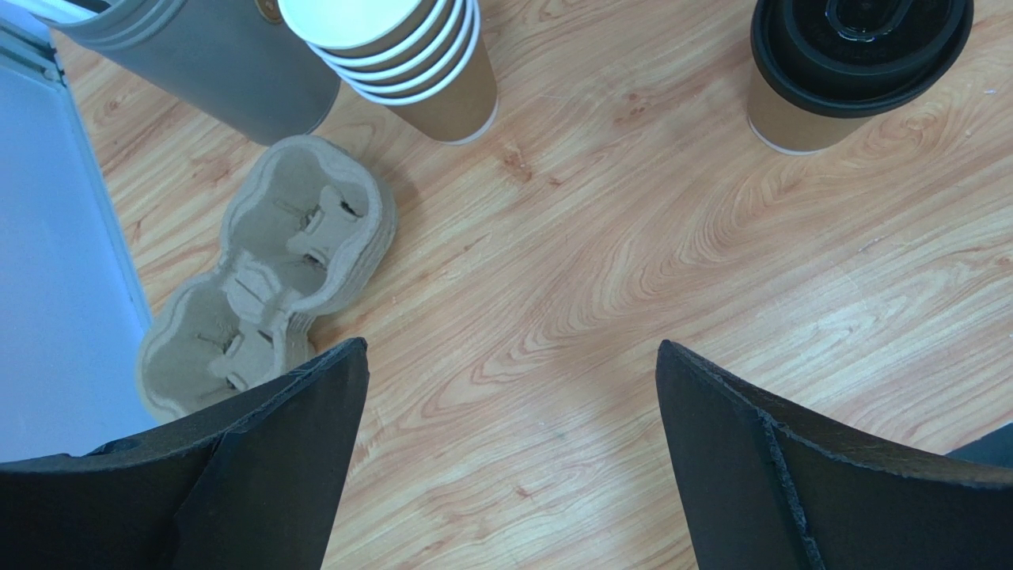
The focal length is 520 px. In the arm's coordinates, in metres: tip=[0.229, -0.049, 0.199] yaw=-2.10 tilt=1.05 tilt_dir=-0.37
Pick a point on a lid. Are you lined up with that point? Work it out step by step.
Lid: pixel (859, 52)
Spot straight below the gripper: (590, 365)
Error right in the image ≈ 0.133 m
Error up in the image ≈ 0.137 m
Image right, in the arm's axes = (cos(yaw), sin(yaw)) = (cos(-2.10), sin(-2.10)) = (-0.505, -0.863)
Image up, in the arm's axes = (-sin(yaw), cos(yaw)) = (0.863, -0.505)
Move = error right * image right + error up * image up = 0.133 * (-0.505, -0.863) + 0.137 * (0.863, -0.505) = (0.051, -0.184) m
Target = tip + move = (0.229, -0.049) + (0.051, -0.184) = (0.280, -0.233) m
Distance to move = sqrt(0.051^2 + (-0.184)^2) = 0.191 m
Lined up (within 0.02 m)? 0.191 >= 0.02, so no
